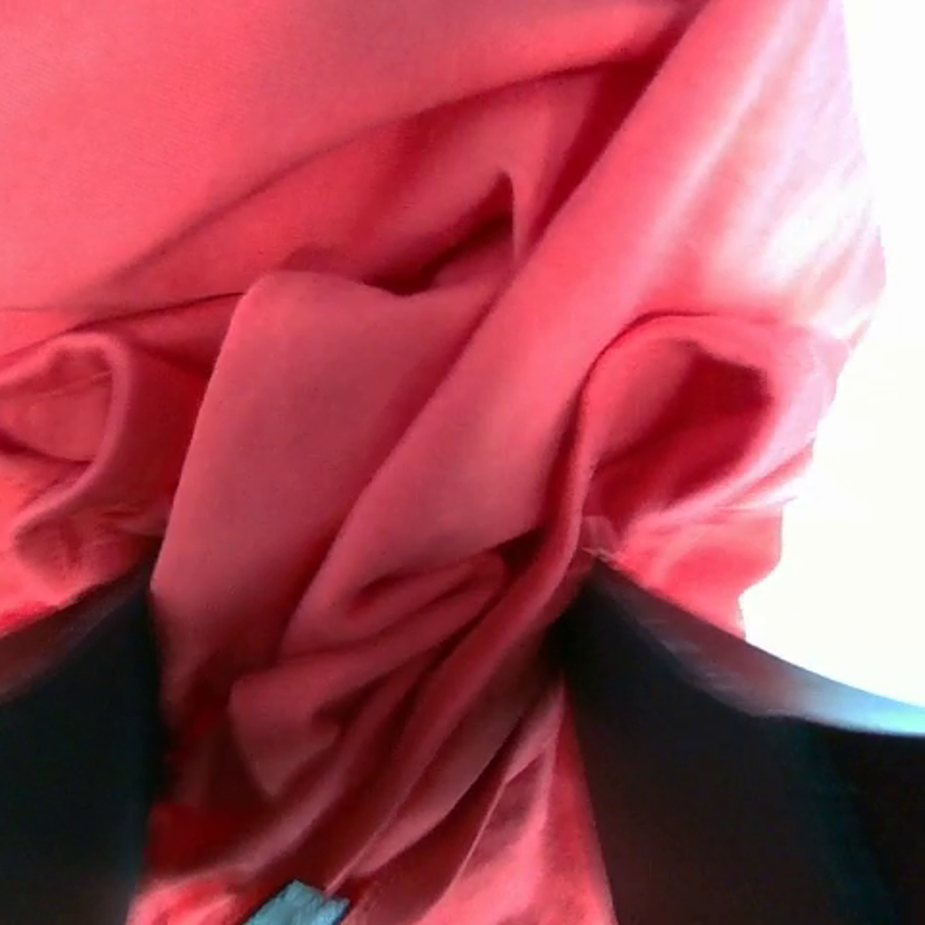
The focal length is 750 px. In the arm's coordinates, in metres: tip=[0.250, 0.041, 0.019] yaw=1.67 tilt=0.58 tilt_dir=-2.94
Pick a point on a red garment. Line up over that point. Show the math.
Red garment: pixel (405, 307)
Spot straight below the gripper: (369, 561)
Offset right in the picture ≈ 0.007 m
Offset up in the picture ≈ 0.054 m
Picture right, in the arm's axes = (cos(yaw), sin(yaw)) = (cos(1.67), sin(1.67)) = (-0.099, 0.995)
Picture up, in the arm's axes = (-sin(yaw), cos(yaw)) = (-0.995, -0.099)
Move = offset right · picture right + offset up · picture up = 0.007 · (-0.099, 0.995) + 0.054 · (-0.995, -0.099) = (-0.054, 0.002) m
New position = tip + move = (0.250, 0.041) + (-0.054, 0.002) = (0.196, 0.043) m
Length of the move = √((-0.054)² + 0.002²) = 0.054 m
Lined up to begin with (within 0.02 m)? 0.054 ≥ 0.02, so no
